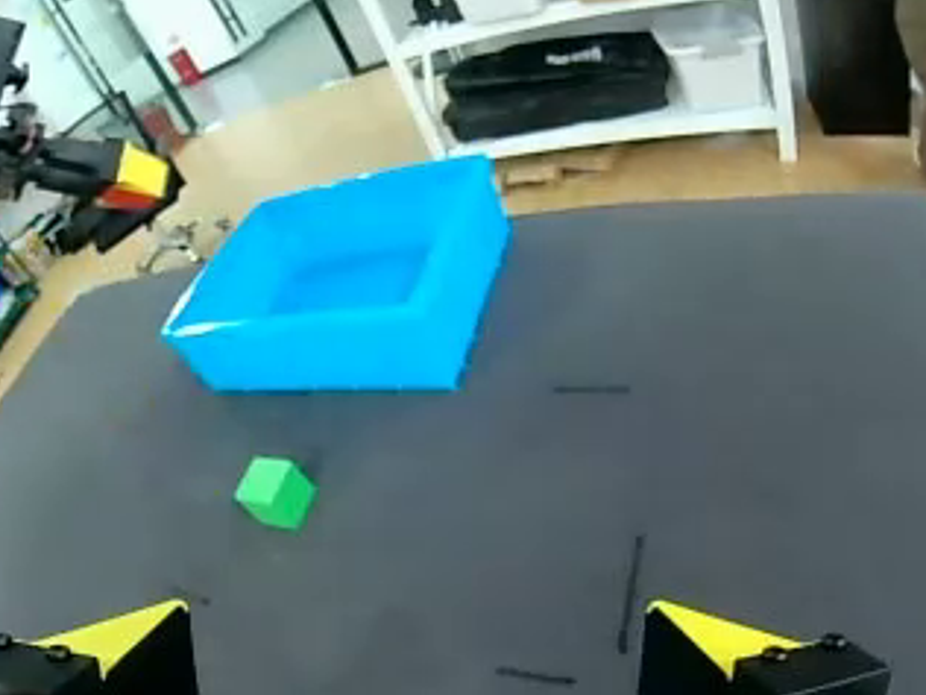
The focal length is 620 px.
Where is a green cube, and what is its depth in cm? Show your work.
Pixel: (273, 491)
Opposite edges: (245, 476), (308, 507)
Span in pixels = √((308 − 245)² + (507 − 476)²) = 70 px
Actual span ≈ 4.3 cm
Depth = focal length × actual span / span in pixels = 620 × 4.3 / 70 = 38.1 cm
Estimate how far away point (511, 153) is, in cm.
183.0
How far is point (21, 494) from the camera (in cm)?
51.3
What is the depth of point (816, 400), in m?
0.28
